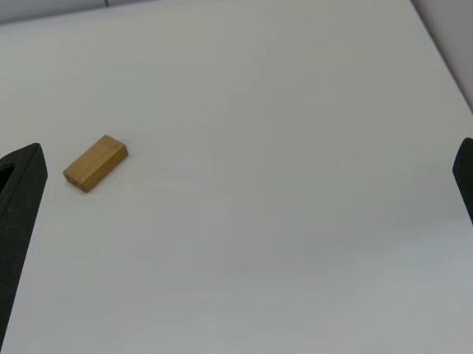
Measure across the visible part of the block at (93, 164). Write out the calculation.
True size ≈ 6.1 cm
Opposite edges: (72, 184), (119, 141)
Apparent size = √((119 − 72)² + (184 − 141)²) = 64 px
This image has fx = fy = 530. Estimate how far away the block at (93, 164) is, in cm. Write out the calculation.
Depth = focal length × true size / apparent size = 530 × 6.1 / 64 = 50.5 cm
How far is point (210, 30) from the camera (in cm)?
63.7
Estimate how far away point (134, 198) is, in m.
0.488
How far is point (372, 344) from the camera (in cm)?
36.9
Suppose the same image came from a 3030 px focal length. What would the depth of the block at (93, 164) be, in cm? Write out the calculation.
Depth = focal length × true size / apparent size = 3030 × 6.1 / 64 = 288.8 cm
